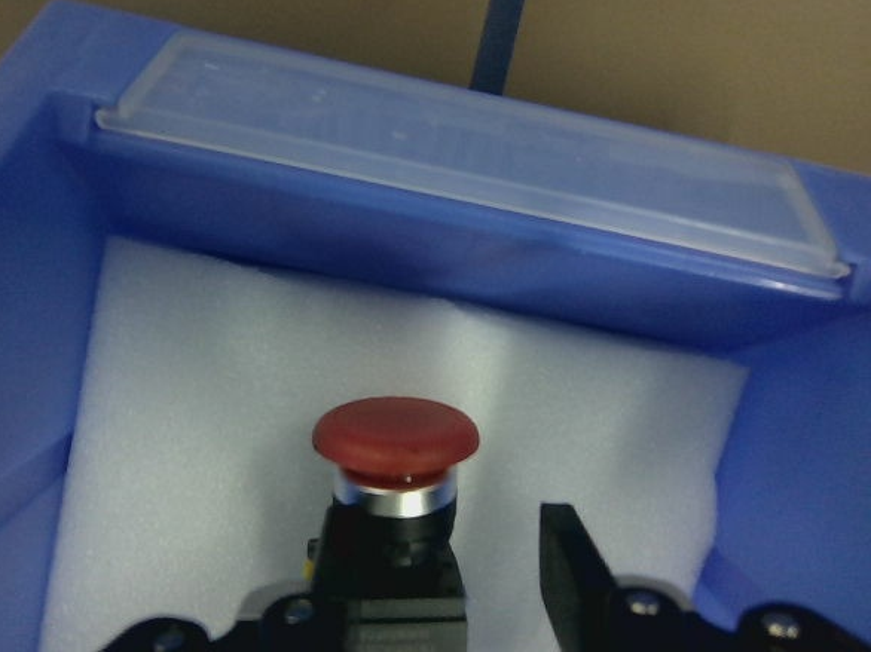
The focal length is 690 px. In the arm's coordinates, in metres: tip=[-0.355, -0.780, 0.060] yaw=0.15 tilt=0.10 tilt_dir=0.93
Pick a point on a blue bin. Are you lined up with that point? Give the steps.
Blue bin: at (119, 124)
Where the gripper would land: (449, 546)
Offset right in the picture ~ -0.066 m
Offset up in the picture ~ 0.094 m
Picture right, in the arm's axes = (cos(yaw), sin(yaw)) = (cos(0.15), sin(0.15)) = (0.989, 0.149)
Picture up, in the arm's axes = (-sin(yaw), cos(yaw)) = (-0.149, 0.989)
Move = offset right * picture right + offset up * picture up = -0.066 * (0.989, 0.149) + 0.094 * (-0.149, 0.989) = (-0.079, 0.083) m
New position = tip + move = (-0.355, -0.780) + (-0.079, 0.083) = (-0.434, -0.697) m
Distance to move = sqrt((-0.079)**2 + 0.083**2) = 0.115 m
Lined up (within 0.02 m)? 0.115 >= 0.02, so no
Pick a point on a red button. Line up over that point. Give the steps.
Red button: at (393, 443)
Where the gripper would land: (449, 546)
Offset right in the picture ~ -0.013 m
Offset up in the picture ~ 0.026 m
Picture right, in the arm's axes = (cos(yaw), sin(yaw)) = (cos(0.15), sin(0.15)) = (0.989, 0.149)
Picture up, in the arm's axes = (-sin(yaw), cos(yaw)) = (-0.149, 0.989)
Move = offset right * picture right + offset up * picture up = -0.013 * (0.989, 0.149) + 0.026 * (-0.149, 0.989) = (-0.017, 0.024) m
New position = tip + move = (-0.355, -0.780) + (-0.017, 0.024) = (-0.372, -0.756) m
Distance to move = sqrt((-0.017)**2 + 0.024**2) = 0.029 m
Lined up before the move (within 0.02 m)? 0.029 >= 0.02, so no
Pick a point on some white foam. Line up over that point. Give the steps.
White foam: at (198, 484)
Where the gripper would land: (449, 546)
Offset right in the picture ~ -0.063 m
Offset up in the picture ~ 0.009 m
Picture right, in the arm's axes = (cos(yaw), sin(yaw)) = (cos(0.15), sin(0.15)) = (0.989, 0.149)
Picture up, in the arm's axes = (-sin(yaw), cos(yaw)) = (-0.149, 0.989)
Move = offset right * picture right + offset up * picture up = -0.063 * (0.989, 0.149) + 0.009 * (-0.149, 0.989) = (-0.064, 0.000) m
New position = tip + move = (-0.355, -0.780) + (-0.064, 0.000) = (-0.419, -0.780) m
Distance to move = sqrt((-0.064)**2 + 0.000**2) = 0.064 m
Lined up before the move (within 0.02 m)? 0.064 >= 0.02, so no
